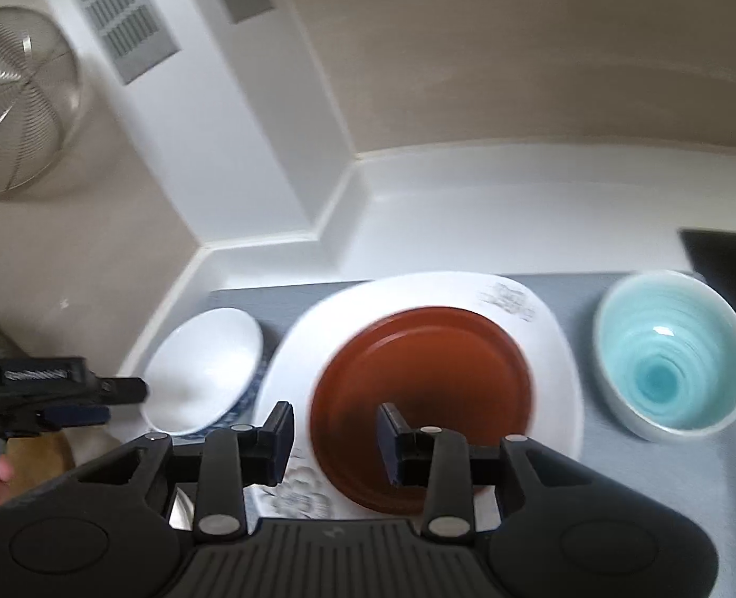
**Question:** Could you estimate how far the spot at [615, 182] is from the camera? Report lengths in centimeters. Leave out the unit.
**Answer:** 37.0

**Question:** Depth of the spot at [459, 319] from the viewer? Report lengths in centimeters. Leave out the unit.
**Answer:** 28.4

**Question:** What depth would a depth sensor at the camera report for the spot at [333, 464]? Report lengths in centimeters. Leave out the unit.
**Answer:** 24.2

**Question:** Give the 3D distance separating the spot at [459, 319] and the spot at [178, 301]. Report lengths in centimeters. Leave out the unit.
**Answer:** 28.6

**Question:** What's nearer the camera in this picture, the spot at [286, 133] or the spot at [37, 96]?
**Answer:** spot at [37, 96]

